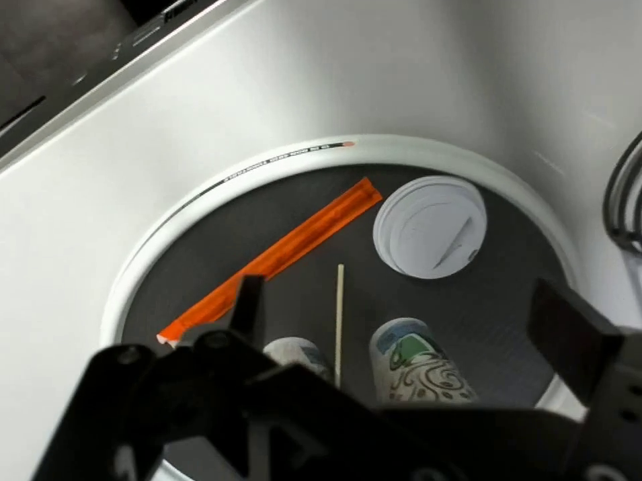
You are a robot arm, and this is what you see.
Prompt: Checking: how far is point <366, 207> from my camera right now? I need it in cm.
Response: approx. 38.3 centimetres

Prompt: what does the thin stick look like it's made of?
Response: probably wood

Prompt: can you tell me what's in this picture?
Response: a robot gripper is over a round dark tray with a pale rim, which holds a long orange packet, some white round lids or discs, a thin stick and a couple of patterned cup-like items.

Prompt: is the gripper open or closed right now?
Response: open

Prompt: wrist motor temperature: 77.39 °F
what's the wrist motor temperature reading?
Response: the wrist motor is reading 77.39 °F.

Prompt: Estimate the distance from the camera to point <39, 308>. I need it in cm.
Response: approx. 41.2 centimetres

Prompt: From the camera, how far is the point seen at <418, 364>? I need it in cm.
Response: approx. 38.2 centimetres

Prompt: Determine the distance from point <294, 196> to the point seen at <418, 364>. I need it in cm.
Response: approx. 16.1 centimetres

